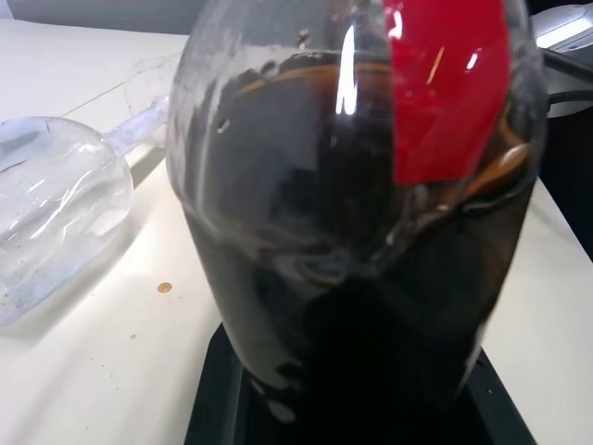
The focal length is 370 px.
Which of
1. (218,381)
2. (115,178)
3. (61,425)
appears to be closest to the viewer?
(218,381)

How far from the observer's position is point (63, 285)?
157mm

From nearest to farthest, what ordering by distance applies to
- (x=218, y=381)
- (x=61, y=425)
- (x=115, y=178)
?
1. (x=218, y=381)
2. (x=61, y=425)
3. (x=115, y=178)

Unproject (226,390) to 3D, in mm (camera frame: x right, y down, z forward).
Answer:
(-12, 28, 62)

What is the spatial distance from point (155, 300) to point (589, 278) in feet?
0.710

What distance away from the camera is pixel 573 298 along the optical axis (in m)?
0.176

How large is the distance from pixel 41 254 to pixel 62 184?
0.033 meters

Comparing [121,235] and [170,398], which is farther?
[121,235]

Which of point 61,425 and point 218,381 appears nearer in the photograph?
point 218,381

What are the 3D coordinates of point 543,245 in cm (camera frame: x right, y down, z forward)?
(13.9, 1.2, 20.4)

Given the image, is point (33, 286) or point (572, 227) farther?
point (572, 227)

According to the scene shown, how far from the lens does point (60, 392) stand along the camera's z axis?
13.0 centimetres

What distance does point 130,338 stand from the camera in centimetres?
14.8

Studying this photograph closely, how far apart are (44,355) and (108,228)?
62 millimetres

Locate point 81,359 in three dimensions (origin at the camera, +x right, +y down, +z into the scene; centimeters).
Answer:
(-8.4, 5.3, 14.0)

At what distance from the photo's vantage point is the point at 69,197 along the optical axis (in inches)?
6.57

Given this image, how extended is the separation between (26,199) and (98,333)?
0.213 feet

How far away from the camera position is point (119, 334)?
150 mm

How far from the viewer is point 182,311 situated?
16.0 cm

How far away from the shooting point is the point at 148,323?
15.5cm

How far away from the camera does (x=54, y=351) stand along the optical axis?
14.2 cm

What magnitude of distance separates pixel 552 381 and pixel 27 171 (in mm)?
232
